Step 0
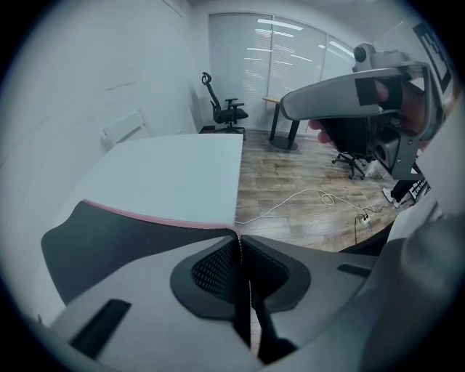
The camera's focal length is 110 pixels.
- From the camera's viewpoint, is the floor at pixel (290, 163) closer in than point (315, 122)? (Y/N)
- N
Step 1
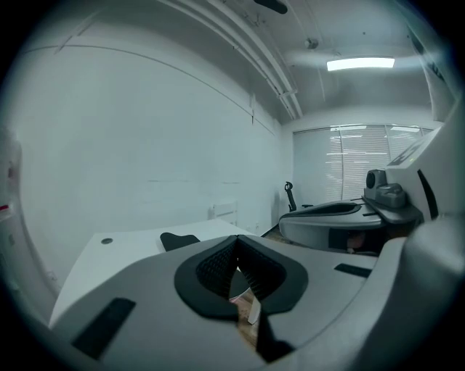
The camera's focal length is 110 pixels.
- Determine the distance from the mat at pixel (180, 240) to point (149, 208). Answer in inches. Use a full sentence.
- The straight-line distance between the mat at pixel (180, 240) and point (149, 208) is 14.1 inches.
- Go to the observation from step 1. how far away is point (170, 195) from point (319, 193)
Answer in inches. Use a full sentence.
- The vector from point (319, 193) to point (170, 195) has a length of 99.7 inches.
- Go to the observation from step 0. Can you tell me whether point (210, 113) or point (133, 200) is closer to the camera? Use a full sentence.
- Comparing point (210, 113) with point (133, 200), the nearer to the camera is point (133, 200).
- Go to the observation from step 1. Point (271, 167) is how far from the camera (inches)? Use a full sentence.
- The scene depth at point (271, 167) is 77.8 inches.
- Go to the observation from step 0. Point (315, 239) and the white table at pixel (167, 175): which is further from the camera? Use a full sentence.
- Comparing the white table at pixel (167, 175) and point (315, 239), the more distant object is point (315, 239).
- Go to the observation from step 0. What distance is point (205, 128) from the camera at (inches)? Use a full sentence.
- The distance between the lens and point (205, 128) is 80.3 inches.
